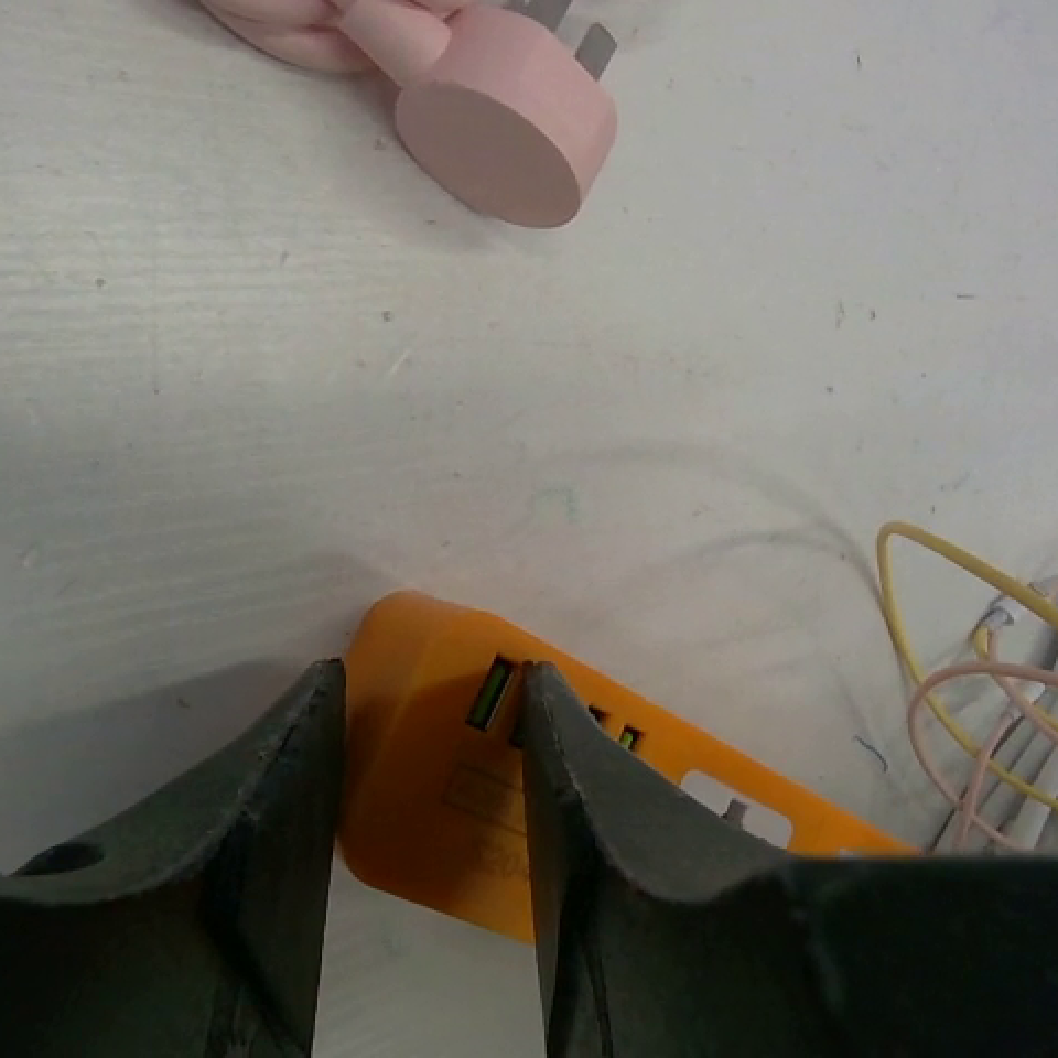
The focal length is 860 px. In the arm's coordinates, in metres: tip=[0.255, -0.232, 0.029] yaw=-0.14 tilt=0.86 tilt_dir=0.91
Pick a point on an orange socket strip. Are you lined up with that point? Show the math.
Orange socket strip: at (433, 803)
Spot straight below the gripper: (436, 678)
Offset right in the image ≈ -0.004 m
Offset up in the image ≈ -0.020 m
Image right, in the arm's axes = (cos(yaw), sin(yaw)) = (cos(-0.14), sin(-0.14)) = (0.990, -0.140)
Image up, in the arm's axes = (-sin(yaw), cos(yaw)) = (0.140, 0.990)
Move = offset right × image right + offset up × image up = -0.004 × (0.990, -0.140) + (-0.020) × (0.140, 0.990) = (-0.007, -0.019) m
Target = tip + move = (0.255, -0.232) + (-0.007, -0.019) = (0.248, -0.251) m
Length of the move = √((-0.007)² + (-0.019)²) = 0.02025 m
Lined up (within 0.02 m)? 0.02025 ≥ 0.02, so no
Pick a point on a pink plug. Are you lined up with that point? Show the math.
Pink plug: at (505, 115)
Spot straight below the gripper: (436, 678)
Offset right in the image ≈ 0.008 m
Offset up in the image ≈ 0.091 m
Image right, in the arm's axes = (cos(yaw), sin(yaw)) = (cos(-0.14), sin(-0.14)) = (0.990, -0.140)
Image up, in the arm's axes = (-sin(yaw), cos(yaw)) = (0.140, 0.990)
Move = offset right × image right + offset up × image up = 0.008 × (0.990, -0.140) + 0.091 × (0.140, 0.990) = (0.021, 0.089) m
Target = tip + move = (0.255, -0.232) + (0.021, 0.089) = (0.276, -0.143) m
Length of the move = √(0.021² + 0.089²) = 0.091 m
Lined up (within 0.02 m)? 0.091 ≥ 0.02, so no
